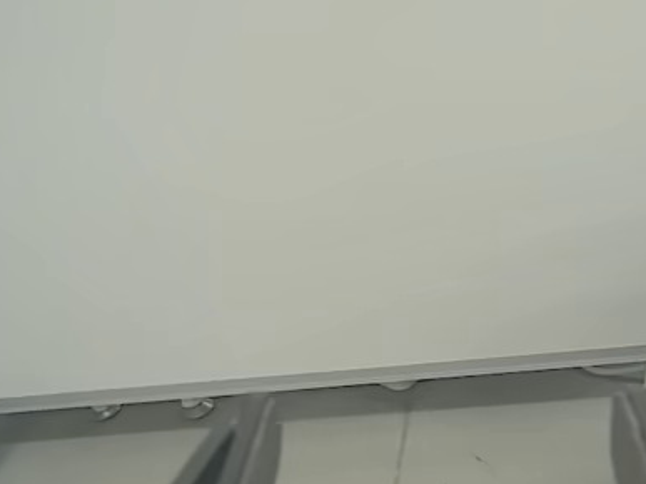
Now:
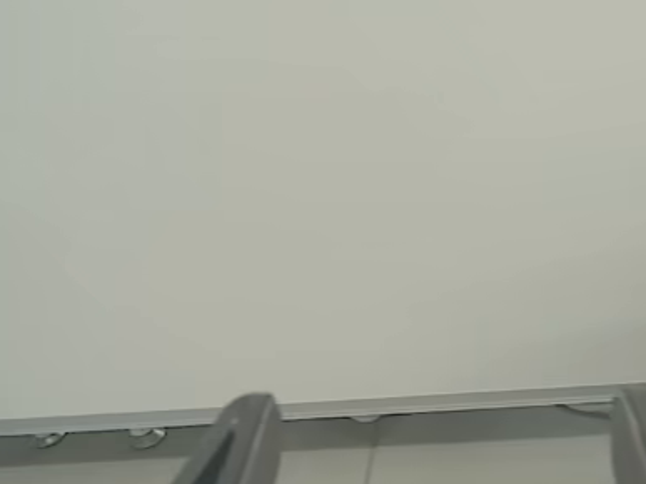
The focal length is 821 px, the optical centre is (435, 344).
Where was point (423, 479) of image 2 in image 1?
[455, 440]
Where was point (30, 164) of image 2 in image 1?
[93, 153]
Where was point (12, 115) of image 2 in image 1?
[77, 109]
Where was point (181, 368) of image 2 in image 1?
[229, 340]
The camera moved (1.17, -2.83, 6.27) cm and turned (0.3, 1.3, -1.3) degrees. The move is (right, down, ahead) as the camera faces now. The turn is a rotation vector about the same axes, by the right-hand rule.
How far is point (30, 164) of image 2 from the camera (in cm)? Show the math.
Match in image 1: (93, 153)
Lens distortion: small
Corrected for the turn = (93, 153) rotated by (-0.3, -1.3, 1.3) degrees = (76, 148)
Parallax in x = 76 − 30 = 46 px
Pixels from centre = 76 − 435 = -359 px
Depth = (focal length × move right − pixels from centre × move ahead) ÷ parallax = (821 × 1.17 − (-359) × 6.27) ÷ 46 = (960.57 − (-2250.93)) ÷ 46 = 3211.5 ÷ 46 = 69.8 cm
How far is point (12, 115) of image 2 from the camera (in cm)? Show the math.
Match in image 1: (77, 109)
Lens distortion: small
Corrected for the turn = (77, 109) rotated by (-0.3, -1.3, 1.3) degrees = (61, 103)
Parallax in x = 61 − 12 = 49 px
Pixels from centre = 61 − 435 = -374 px
Depth = (focal length × move right − pixels from centre × move ahead) ÷ parallax = (821 × 1.17 − (-374) × 6.27) ÷ 49 = (960.57 − (-2344.98)) ÷ 49 = 3305.55 ÷ 49 = 67.5 cm
